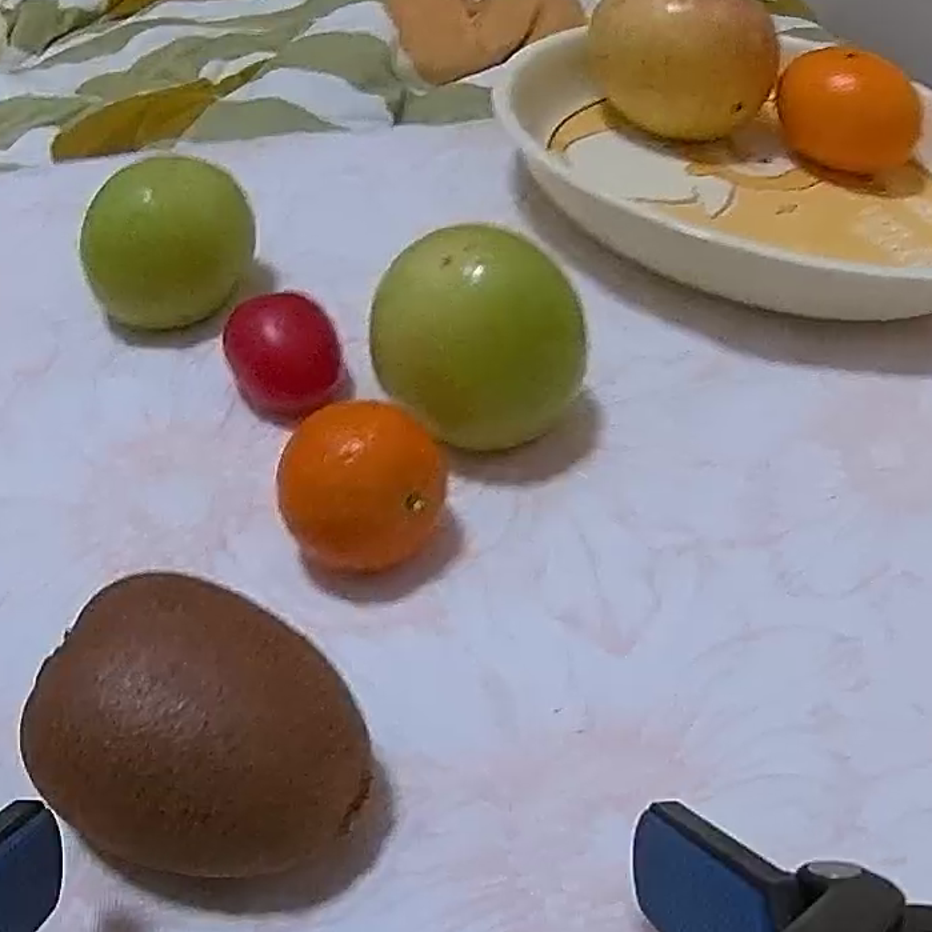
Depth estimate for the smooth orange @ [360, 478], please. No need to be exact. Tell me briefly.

From where the picture was taken, the smooth orange @ [360, 478] is about 207mm away.

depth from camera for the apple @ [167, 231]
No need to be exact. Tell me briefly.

From the viewpoint of this photo, the apple @ [167, 231] is 266mm away.

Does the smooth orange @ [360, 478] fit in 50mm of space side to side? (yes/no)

yes

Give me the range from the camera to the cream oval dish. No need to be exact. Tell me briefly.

The cream oval dish is at a depth of 236mm.

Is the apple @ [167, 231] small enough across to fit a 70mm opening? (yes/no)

yes

